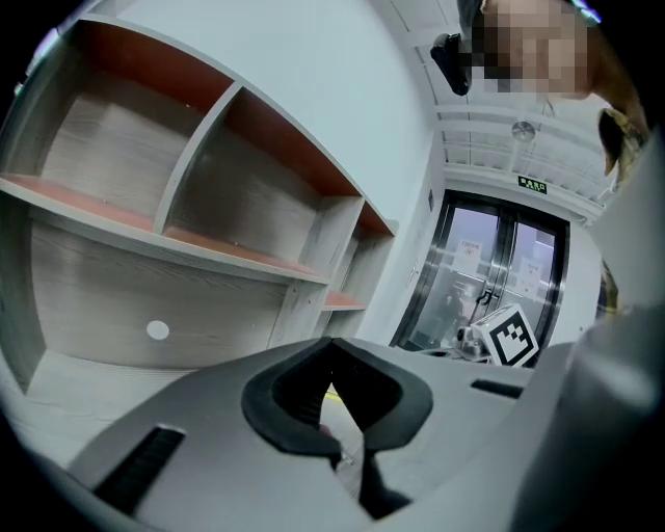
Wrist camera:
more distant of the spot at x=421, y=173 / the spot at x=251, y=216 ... spot at x=421, y=173
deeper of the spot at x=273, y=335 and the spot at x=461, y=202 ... spot at x=461, y=202
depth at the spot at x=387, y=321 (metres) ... 1.39
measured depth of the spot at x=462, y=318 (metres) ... 1.69
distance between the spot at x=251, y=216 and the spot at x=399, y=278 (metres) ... 1.26
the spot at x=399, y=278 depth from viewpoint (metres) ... 1.29
